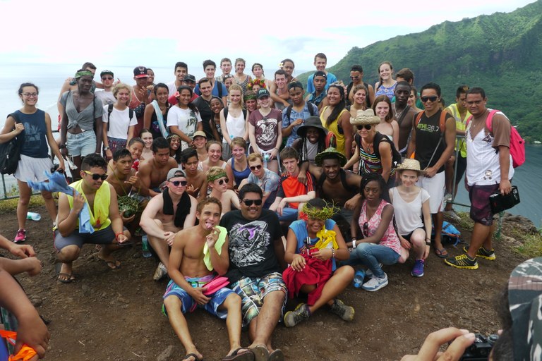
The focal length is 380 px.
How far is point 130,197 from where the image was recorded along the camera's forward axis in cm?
554

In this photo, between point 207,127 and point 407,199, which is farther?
point 207,127

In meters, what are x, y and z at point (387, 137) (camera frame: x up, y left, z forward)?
(0.63, -1.70, 5.48)

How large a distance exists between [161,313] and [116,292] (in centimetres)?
80

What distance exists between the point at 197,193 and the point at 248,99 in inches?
82.9

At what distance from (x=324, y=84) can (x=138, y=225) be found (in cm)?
426

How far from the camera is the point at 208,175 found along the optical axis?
5230 millimetres

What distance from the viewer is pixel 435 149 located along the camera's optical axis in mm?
5484

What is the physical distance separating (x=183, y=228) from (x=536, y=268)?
3.98 meters

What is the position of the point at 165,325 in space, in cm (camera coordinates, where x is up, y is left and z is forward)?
(-159, 115, 413)

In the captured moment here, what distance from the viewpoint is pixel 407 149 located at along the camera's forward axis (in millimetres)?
5918

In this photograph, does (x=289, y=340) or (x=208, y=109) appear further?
(x=208, y=109)

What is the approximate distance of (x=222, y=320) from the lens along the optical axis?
417cm

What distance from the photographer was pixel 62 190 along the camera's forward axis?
4262mm

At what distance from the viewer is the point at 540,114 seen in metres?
41.7

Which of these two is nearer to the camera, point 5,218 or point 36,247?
point 36,247

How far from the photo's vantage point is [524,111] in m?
44.2

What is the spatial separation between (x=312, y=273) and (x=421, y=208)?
2.03m

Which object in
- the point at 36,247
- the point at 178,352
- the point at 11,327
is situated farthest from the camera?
the point at 36,247

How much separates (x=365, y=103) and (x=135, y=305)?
4728mm

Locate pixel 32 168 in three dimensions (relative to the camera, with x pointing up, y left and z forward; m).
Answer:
(0.19, 3.69, 5.85)

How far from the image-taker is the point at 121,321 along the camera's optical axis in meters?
4.21

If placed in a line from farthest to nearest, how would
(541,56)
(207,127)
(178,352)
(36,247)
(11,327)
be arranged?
(541,56)
(207,127)
(36,247)
(178,352)
(11,327)
